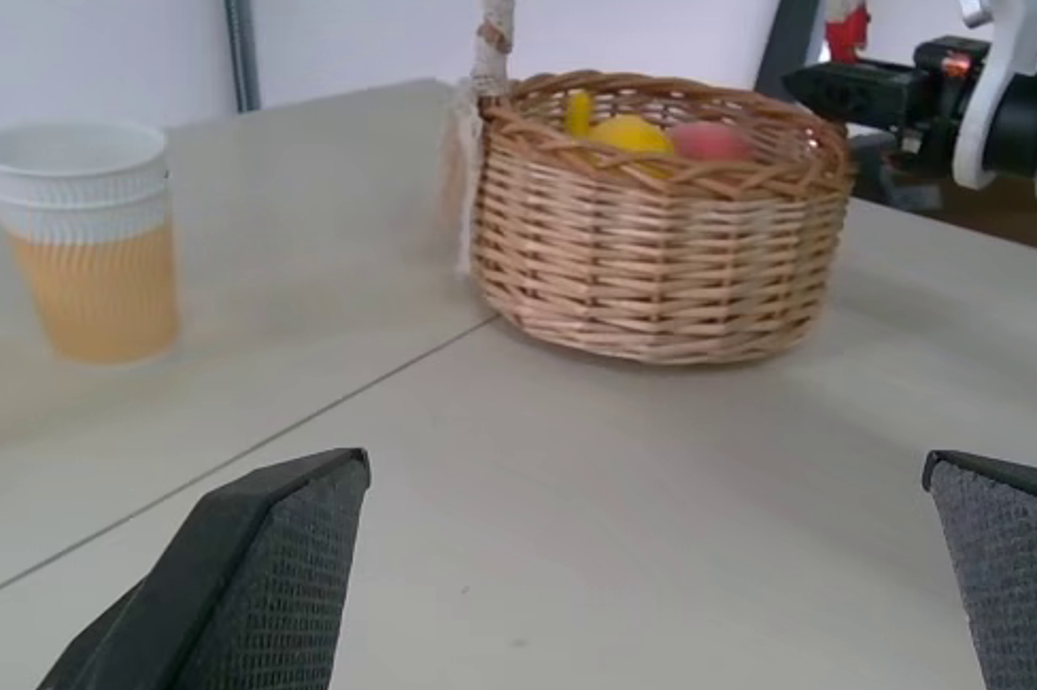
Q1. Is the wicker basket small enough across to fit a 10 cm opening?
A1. No

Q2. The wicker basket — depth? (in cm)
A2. About 38.6 cm.

